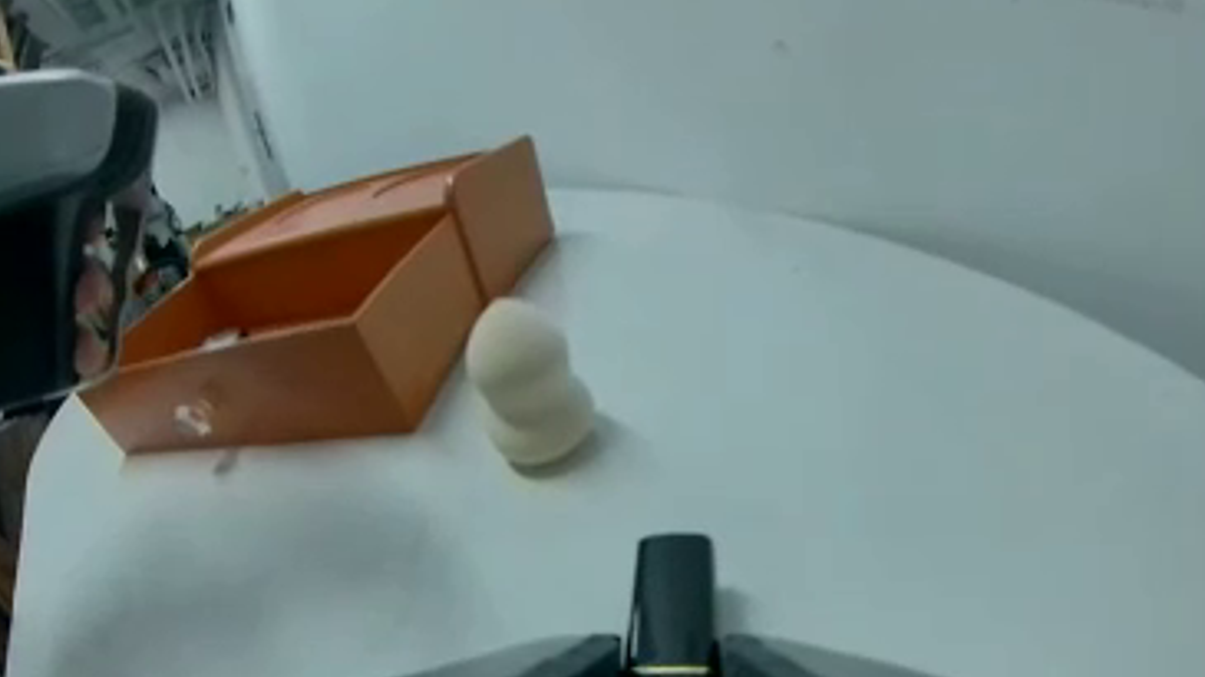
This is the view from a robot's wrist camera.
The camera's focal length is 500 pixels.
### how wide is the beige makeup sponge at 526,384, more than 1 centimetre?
yep

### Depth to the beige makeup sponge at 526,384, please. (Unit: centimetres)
15.7 centimetres or so.

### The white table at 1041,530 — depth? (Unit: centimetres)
Approximately 13.1 centimetres.

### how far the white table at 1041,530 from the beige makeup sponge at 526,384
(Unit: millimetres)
Around 169 millimetres.

